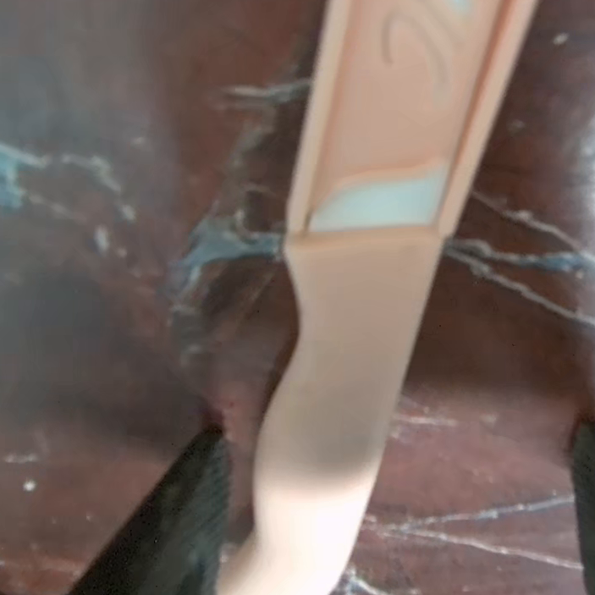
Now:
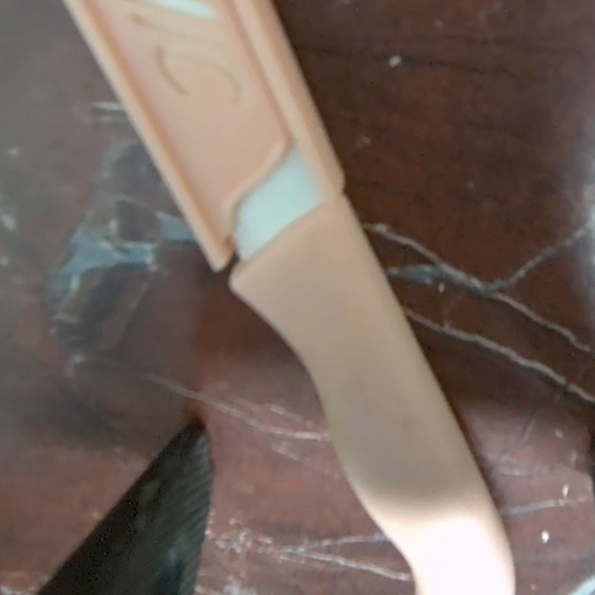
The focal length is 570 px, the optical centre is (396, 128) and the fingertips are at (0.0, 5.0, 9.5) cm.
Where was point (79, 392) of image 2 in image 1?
[191, 381]
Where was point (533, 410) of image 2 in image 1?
out of view
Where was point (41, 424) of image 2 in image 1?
[150, 412]
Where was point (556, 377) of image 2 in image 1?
out of view
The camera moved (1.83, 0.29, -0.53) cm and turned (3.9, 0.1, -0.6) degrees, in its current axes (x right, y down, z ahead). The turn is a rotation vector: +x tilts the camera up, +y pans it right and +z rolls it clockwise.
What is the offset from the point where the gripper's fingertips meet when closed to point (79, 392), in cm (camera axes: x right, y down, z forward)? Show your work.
Same point in image 1: (191, 381)
Lens distortion: small
Corrected for the turn = (191, 381) rotated by (-3.9, -0.1, 0.6) degrees = (180, 427)
Parallax in x = 180 - 79 = 101 px
Pixels from centre = 180 - 396 = -216 px
Depth = (focal length × move right - pixels from centre × move ahead) / parallax = (570 × 1.83 - (-216) × (-0.53)) / 101 = (1043.1 - 114.48) / 101 = 928.62 / 101 = 9.2 cm
Right of the camera ≈ -5.1 cm
Down from the camera ≈ 4.0 cm
Offset = (right, down, depth) - fingertips = (-5.1, 4.0, 9.2) - (0.0, 5.0, 9.5) = (-5.1, -1.0, -0.3) cm
Between the fingers? no
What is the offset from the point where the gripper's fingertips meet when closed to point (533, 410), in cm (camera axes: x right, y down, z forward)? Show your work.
Same point in image 1: out of view, so can't triangulate
Estimated depth ≈ 9.2 cm
Right of the camera ≈ 2.2 cm
Down from the camera ≈ 4.2 cm
Offset = (right, down, depth) - fingertips = (2.2, 4.2, 9.2) - (0.0, 5.0, 9.5) = (2.2, -0.8, -0.3) cm
Between the fingers? maybe
